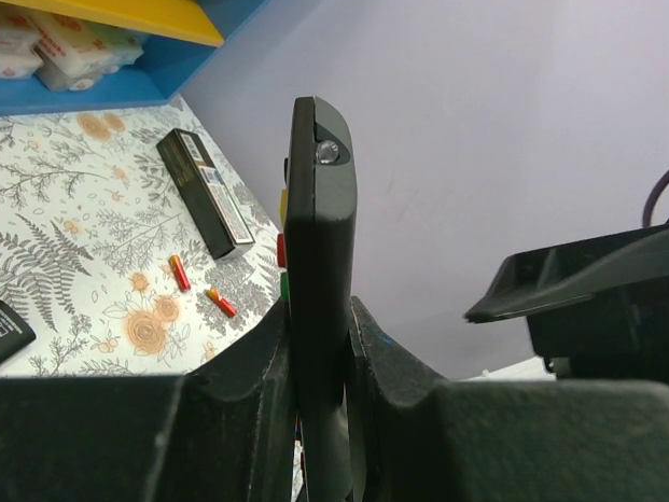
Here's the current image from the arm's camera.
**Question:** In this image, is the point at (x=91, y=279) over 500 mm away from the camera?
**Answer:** Nope

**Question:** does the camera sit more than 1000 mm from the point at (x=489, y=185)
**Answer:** Nope

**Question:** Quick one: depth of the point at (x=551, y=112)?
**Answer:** 636 mm

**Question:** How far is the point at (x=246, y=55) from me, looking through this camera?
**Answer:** 709 mm

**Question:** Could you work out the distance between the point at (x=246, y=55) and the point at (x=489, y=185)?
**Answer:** 460 mm

